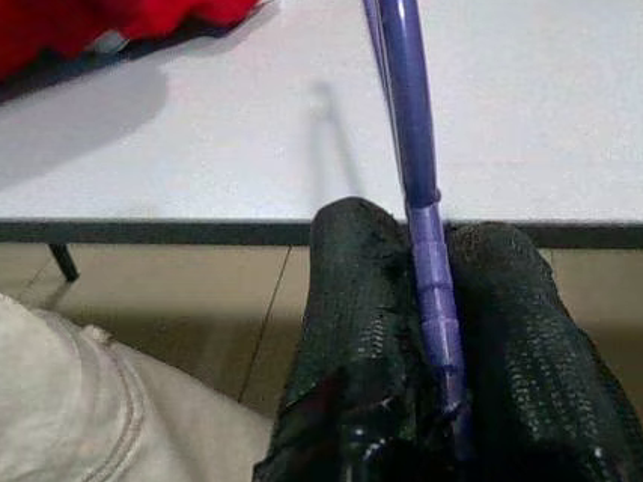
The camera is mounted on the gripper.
Input: What depth would a depth sensor at the camera report for the spot at (x=420, y=161) in centimeters? Reply in plain English.
Output: Its depth is about 7.7 cm.
Input: Find the distance between the spot at (x=619, y=30) and the camera. Report lengths in centimeters. Reply in plain English.
Output: It's about 32.4 cm away.
Input: Tell me by how much the spot at (x=310, y=62) is farther from the camera than the spot at (x=351, y=127). Report lengths in centimeters. Reply in plain English.
Output: 6.3 cm farther.
Input: Compute the depth of the spot at (x=133, y=18) in camera coordinates. Report lengths in centimeters. Reply in plain English.
Output: Roughly 38.8 cm.
Input: If I'm looking through this camera, how far away is the spot at (x=523, y=14) in centimeters? Reply in plain English.
Output: 36.1 cm.
Input: Tell me if the spot at (x=583, y=77) is nearer to the camera than 68 cm. True or false?
Output: True
